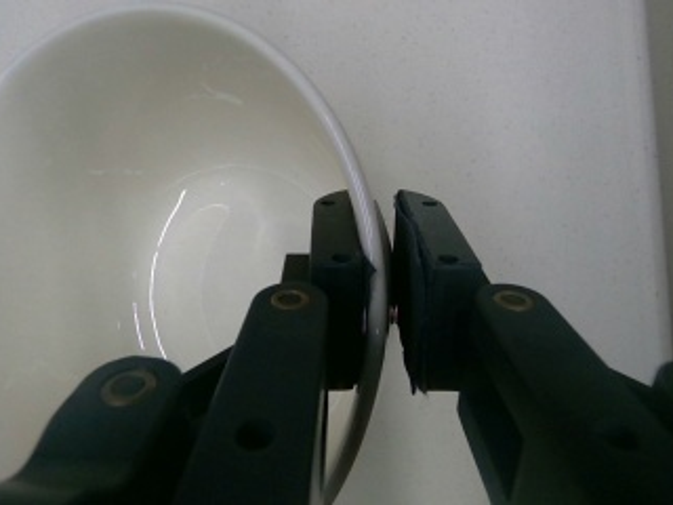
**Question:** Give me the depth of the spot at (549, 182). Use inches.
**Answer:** Its depth is about 6.0in.

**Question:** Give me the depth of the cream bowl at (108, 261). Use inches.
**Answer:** Its depth is about 5.4in.

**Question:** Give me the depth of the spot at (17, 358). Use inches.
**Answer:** Its depth is about 4.7in.

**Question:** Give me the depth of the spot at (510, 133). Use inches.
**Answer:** Its depth is about 6.0in.

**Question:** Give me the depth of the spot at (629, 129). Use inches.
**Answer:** Its depth is about 5.9in.

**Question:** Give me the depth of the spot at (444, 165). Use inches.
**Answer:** Its depth is about 6.1in.

